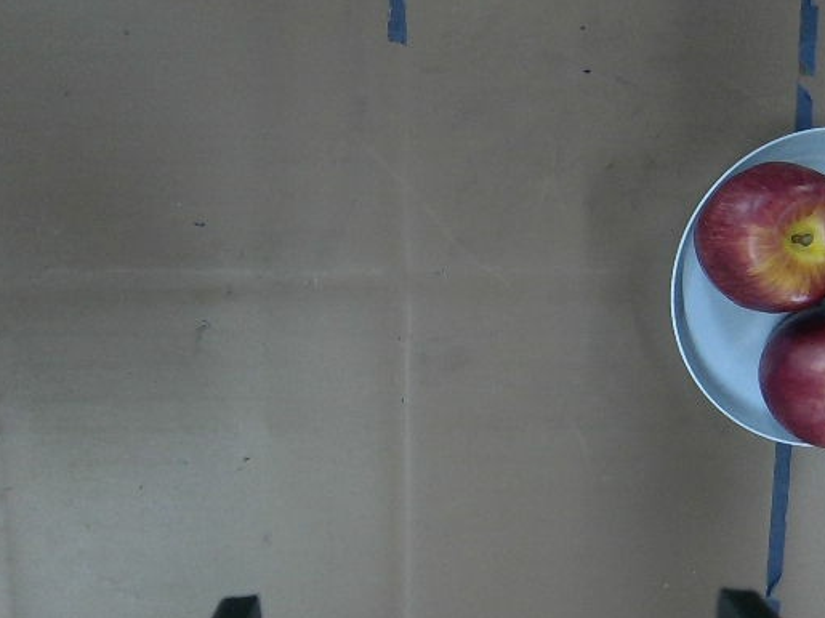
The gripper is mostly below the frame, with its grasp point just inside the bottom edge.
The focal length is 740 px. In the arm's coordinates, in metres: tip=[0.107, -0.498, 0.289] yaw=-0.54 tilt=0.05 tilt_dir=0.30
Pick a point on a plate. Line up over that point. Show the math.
Plate: pixel (720, 335)
Going straight down, the gripper lands at: (438, 409)
Gap right in the picture ≈ 0.168 m
Gap up in the picture ≈ 0.041 m
Picture right, in the arm's axes = (cos(yaw), sin(yaw)) = (cos(-0.54), sin(-0.54)) = (0.858, -0.514)
Picture up, in the arm's axes = (-sin(yaw), cos(yaw)) = (0.514, 0.858)
Move = gap right × picture right + gap up × picture up = 0.168 × (0.858, -0.514) + 0.041 × (0.514, 0.858) = (0.165, -0.051) m
Goal = tip + move = (0.107, -0.498) + (0.165, -0.051) = (0.272, -0.549) m
Distance to move = √(0.165² + (-0.051)²) = 0.173 m
Lined up already (within 0.02 m)? 0.173 ≥ 0.02, so no
